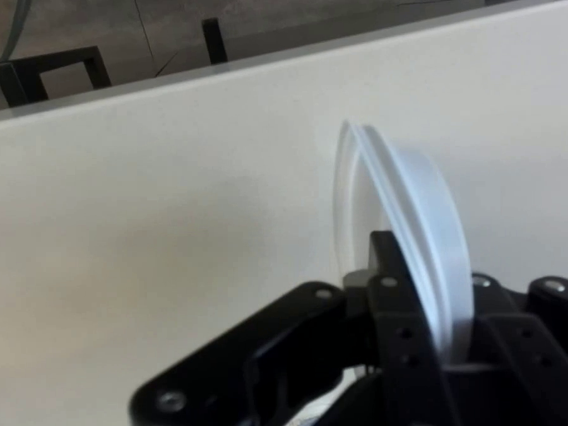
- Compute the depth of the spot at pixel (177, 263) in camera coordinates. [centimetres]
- 19.4 centimetres, roughly.
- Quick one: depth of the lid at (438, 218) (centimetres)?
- The lid at (438, 218) sits about 12.6 centimetres away.
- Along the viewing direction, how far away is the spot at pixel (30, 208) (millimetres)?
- 176 millimetres.
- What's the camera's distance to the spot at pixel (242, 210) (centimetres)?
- Depth: 18.9 centimetres.
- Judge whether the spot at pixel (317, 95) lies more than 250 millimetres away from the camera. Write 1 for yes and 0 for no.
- 0
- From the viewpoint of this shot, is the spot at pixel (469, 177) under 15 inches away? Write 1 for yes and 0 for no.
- 1
